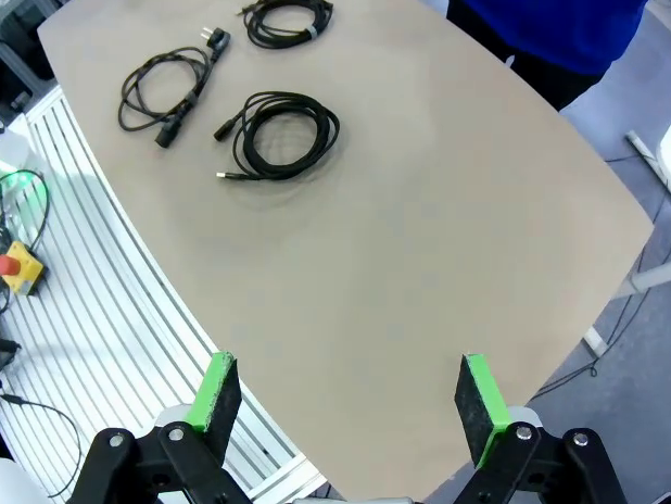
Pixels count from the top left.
Along the viewing direction, how far away is the surface at <164, 212>? In millimetres, please. Digits only.
493
Along the viewing direction, how far away is the surface at <648, 87>? In millimetres, please. Digits only.
1622
Along the viewing direction, how far away is the surface at <559, 156>? In millimetres, please. Digits only.
505
Along the viewing direction, how far away is the surface at <602, 226>? In millimetres, please. Digits only.
476
Along the viewing direction, how far away is the surface at <632, 385>? In millimetres, please. Digits only.
1218
